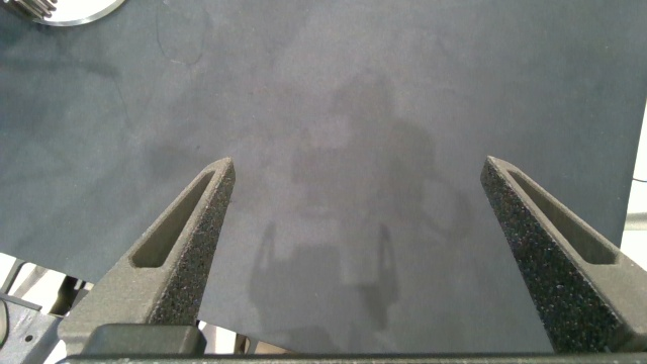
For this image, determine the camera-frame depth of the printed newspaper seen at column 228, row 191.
I can't answer that: there isn't a printed newspaper in the photo.

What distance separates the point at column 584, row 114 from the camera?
~32.9 cm

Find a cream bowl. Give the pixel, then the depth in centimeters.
I can't answer that: there isn't a cream bowl in the photo.

